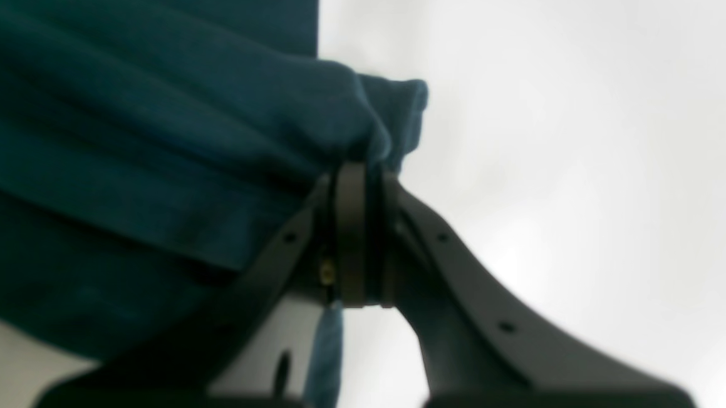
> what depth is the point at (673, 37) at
201 mm
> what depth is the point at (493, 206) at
192 mm
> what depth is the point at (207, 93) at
136 mm
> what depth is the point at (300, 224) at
89 mm
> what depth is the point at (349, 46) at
171 mm
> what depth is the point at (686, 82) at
205 mm
